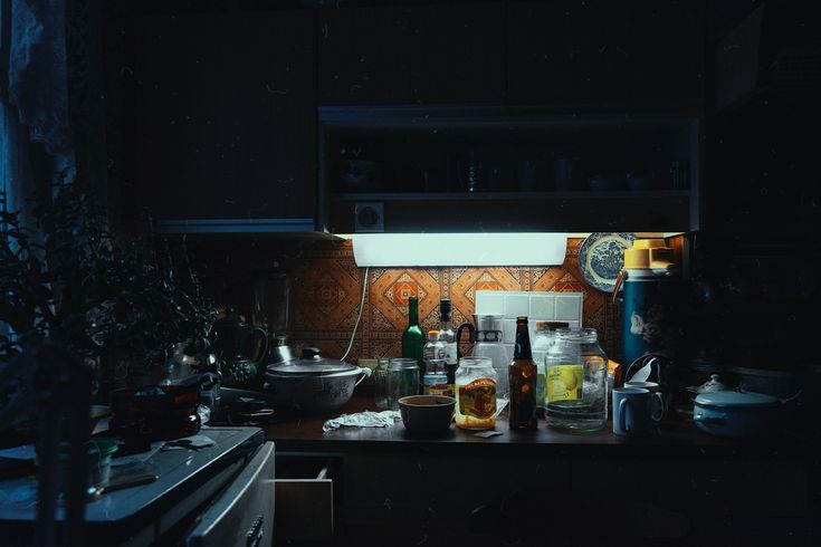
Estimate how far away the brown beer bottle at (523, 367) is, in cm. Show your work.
Endpoints: (523, 316), (523, 431)
Actual size ~ 31.0 cm
Apparent size = 431 - 316 = 115 px
Focal length ~ 620 px
Depth = focal length * actual size / apparent size = 620 * 31.0 / 115 = 167.1 cm
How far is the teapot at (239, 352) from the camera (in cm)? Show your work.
Endpoints: (234, 308), (234, 387)
Actual size ~ 23.8 cm
Apparent size = 387 - 308 = 79 px
Depth = focal length * actual size / apparent size = 620 * 23.8 / 79 = 186.8 cm
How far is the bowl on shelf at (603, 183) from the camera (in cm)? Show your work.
Endpoints: (588, 183), (614, 183)
Actual size ~ 8.2 cm
Apparent size = 614 - 588 = 26 px
Depth = focal length * actual size / apparent size = 620 * 8.2 / 26 = 195.5 cm
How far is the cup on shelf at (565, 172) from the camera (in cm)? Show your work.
Endpoints: (563, 156), (563, 191)
Actual size ~ 10.9 cm
Apparent size = 191 - 156 = 35 px
Depth = focal length * actual size / apparent size = 620 * 10.9 / 35 = 193.1 cm
